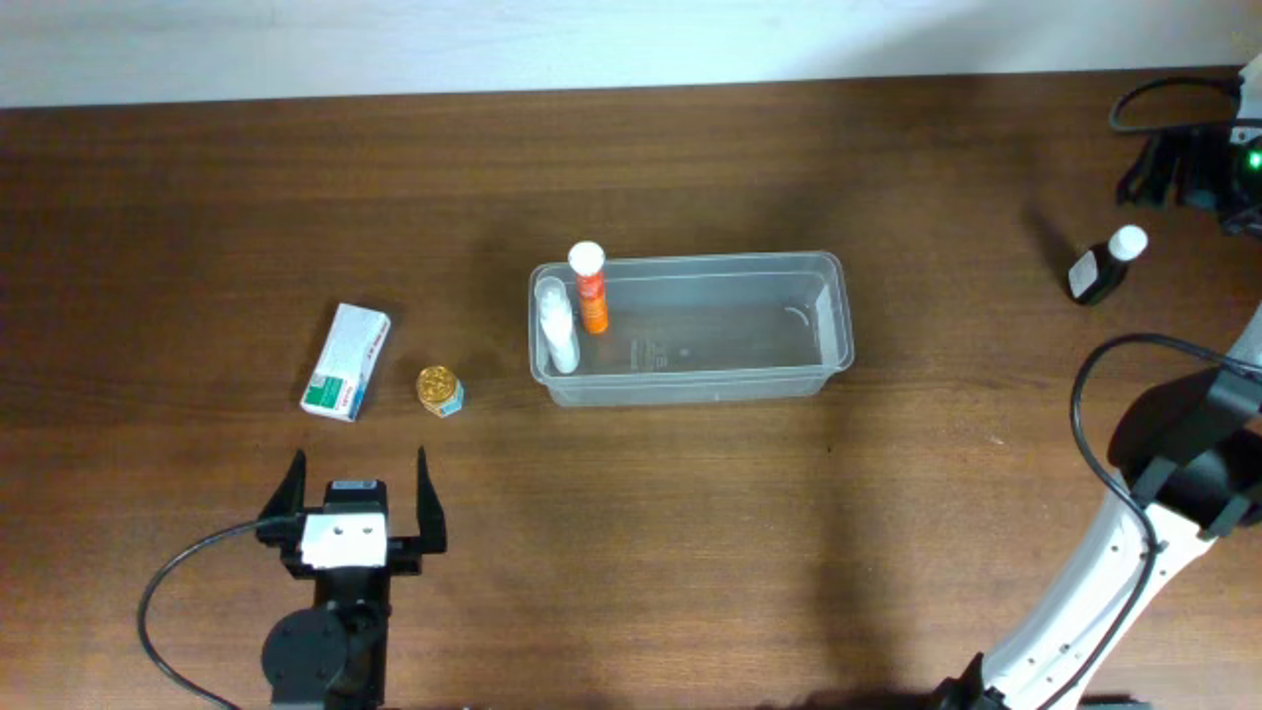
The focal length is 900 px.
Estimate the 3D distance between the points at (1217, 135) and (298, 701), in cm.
81.3
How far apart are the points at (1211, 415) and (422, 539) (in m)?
0.57
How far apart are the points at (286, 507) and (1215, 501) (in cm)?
66.6
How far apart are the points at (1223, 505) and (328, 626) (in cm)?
59.7
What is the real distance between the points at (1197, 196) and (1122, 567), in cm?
31.8
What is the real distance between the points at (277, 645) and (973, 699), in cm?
51.2
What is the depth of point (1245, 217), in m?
0.73
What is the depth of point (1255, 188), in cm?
69.5
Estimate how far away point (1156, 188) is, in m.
0.75
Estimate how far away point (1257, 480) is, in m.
0.58
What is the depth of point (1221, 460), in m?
0.58
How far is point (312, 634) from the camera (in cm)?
59.9
